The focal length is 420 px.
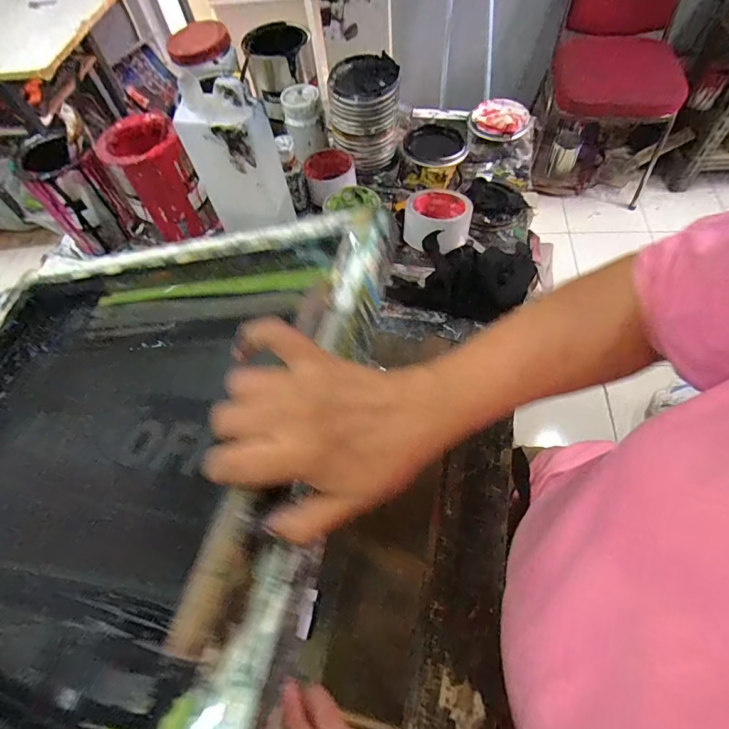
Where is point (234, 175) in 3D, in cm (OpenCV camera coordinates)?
(-16.3, -23.7, 53.0)

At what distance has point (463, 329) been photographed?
56.4cm

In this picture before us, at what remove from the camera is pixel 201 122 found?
48.2cm

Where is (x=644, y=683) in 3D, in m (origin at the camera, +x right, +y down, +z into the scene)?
(0.137, 0.157, 0.208)

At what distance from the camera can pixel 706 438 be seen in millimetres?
220

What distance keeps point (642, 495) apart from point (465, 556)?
23.5 centimetres

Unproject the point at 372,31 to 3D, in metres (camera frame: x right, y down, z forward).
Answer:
(0.013, -0.498, 0.632)

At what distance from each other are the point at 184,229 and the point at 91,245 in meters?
0.161

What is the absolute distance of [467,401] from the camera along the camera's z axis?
277mm

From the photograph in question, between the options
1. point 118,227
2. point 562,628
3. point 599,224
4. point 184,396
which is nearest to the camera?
point 562,628

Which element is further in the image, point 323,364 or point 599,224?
point 599,224

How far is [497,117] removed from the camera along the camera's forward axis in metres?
0.747

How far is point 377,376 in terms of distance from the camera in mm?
275

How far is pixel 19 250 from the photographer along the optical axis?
2.071m

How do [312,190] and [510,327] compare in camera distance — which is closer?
[510,327]

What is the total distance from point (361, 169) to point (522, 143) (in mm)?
291

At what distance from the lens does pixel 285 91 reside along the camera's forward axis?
0.667 meters

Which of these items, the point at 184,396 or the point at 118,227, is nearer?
the point at 184,396

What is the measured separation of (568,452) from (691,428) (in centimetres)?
31.6

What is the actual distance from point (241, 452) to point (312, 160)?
22.77 inches

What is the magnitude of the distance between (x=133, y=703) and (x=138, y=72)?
0.748m

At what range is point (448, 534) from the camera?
0.447m

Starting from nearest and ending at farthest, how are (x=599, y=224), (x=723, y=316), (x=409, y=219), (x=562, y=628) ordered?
(x=723, y=316) < (x=562, y=628) < (x=409, y=219) < (x=599, y=224)
